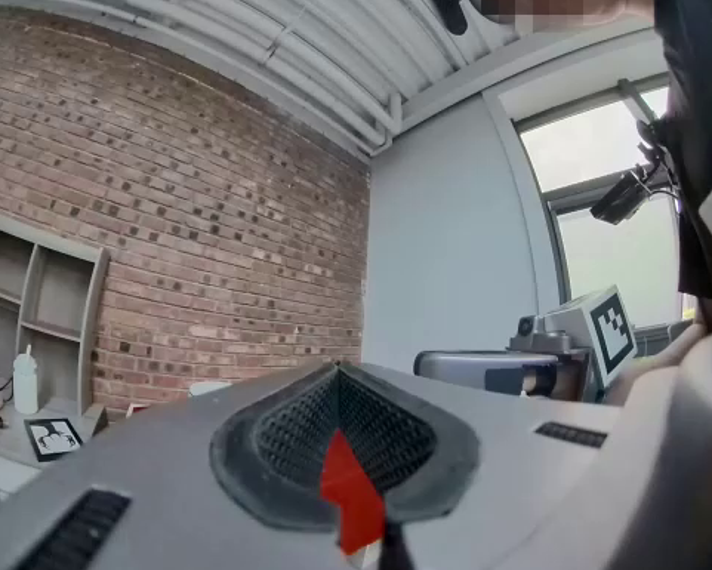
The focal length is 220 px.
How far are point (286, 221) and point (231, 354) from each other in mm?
762
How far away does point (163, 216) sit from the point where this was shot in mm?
725
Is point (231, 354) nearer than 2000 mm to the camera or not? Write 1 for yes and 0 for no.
1
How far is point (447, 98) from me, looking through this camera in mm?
1219
